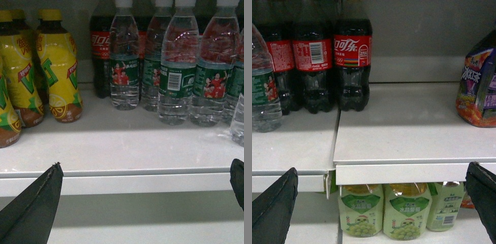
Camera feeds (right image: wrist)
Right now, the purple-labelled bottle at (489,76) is 35.5 centimeters from the gripper tips.
